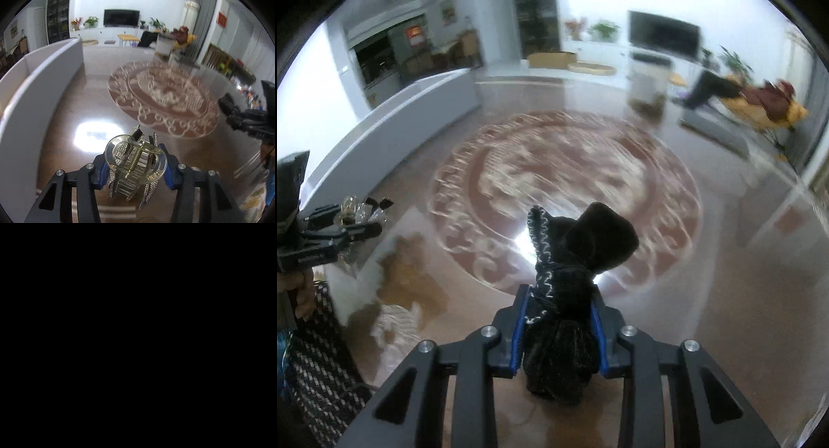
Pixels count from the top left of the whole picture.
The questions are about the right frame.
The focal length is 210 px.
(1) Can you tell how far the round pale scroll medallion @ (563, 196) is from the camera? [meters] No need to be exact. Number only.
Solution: 0.23
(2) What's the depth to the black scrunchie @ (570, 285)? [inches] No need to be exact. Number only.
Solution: 4
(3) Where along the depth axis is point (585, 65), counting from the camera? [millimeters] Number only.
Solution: 2062
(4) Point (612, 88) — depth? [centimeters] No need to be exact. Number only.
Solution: 42
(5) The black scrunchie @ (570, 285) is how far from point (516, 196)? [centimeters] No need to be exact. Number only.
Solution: 16
